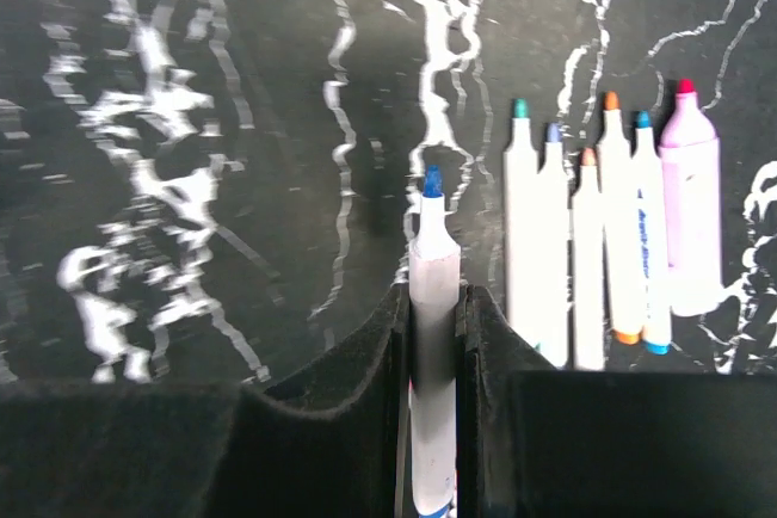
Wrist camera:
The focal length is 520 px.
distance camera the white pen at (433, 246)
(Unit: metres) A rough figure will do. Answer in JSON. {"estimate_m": 0.13}
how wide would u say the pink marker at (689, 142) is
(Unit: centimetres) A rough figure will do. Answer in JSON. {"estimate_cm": 2}
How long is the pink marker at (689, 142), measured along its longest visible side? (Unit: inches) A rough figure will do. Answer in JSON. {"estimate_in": 4}
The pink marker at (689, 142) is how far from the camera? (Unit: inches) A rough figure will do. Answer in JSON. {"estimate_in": 8}
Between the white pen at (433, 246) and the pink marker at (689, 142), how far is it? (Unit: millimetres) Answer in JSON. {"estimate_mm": 131}
